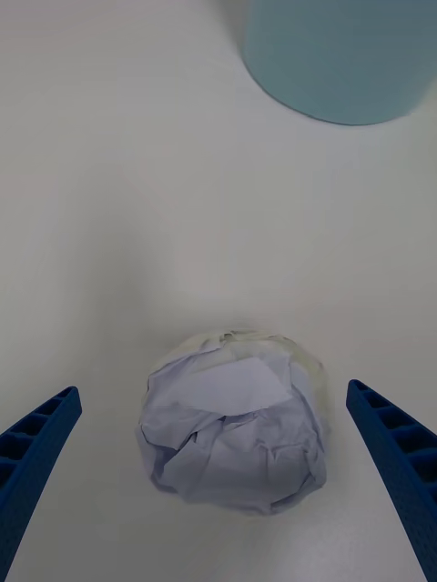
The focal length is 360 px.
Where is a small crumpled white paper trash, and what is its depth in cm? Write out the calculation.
Pixel: (235, 426)
Edge pixels: (228, 508), (238, 330)
Span in the image = √((238 - 228)² + (508 - 330)²) = 178 px
Physical span ≈ 5.9 cm
Depth = focal length × physical span / span in the image = 360 × 5.9 / 178 = 11.9 cm
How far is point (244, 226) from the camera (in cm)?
21.7
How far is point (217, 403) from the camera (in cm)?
11.0
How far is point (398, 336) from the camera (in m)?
0.191
